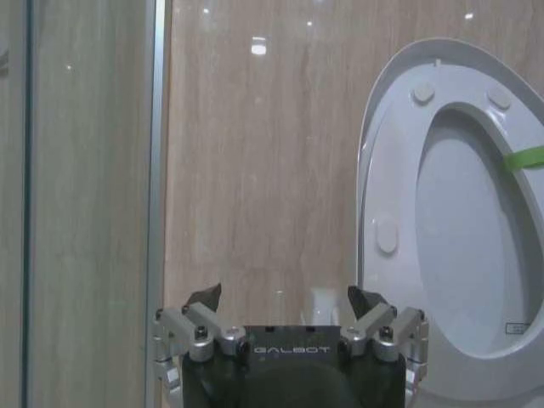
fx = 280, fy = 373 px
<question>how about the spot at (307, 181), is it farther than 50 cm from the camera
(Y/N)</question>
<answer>Y</answer>
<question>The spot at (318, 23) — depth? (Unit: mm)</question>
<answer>In this image, the depth of the spot at (318, 23) is roughly 725 mm.</answer>
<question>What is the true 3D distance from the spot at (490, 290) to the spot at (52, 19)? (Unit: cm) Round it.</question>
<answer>The segment joining the spot at (490, 290) and the spot at (52, 19) has a length of 103 cm.</answer>
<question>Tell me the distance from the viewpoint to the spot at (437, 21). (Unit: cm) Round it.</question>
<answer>The z-distance from the camera to the spot at (437, 21) is 74 cm.</answer>
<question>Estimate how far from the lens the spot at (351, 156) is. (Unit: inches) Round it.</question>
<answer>Seen from the camera, the spot at (351, 156) lies at a depth of 29 in.</answer>
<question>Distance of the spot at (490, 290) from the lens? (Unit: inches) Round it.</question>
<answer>From where the picture was taken, the spot at (490, 290) is about 18 in away.</answer>
